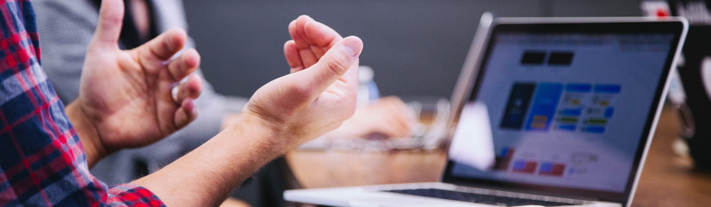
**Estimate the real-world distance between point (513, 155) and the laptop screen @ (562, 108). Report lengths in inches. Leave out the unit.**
3.2

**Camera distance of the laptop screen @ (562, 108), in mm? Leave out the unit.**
1031

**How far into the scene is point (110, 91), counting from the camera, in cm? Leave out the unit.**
109.1

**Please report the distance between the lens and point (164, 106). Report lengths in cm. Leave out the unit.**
109.3

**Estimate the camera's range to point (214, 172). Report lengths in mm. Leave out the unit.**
830

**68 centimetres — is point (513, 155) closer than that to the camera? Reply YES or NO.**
NO

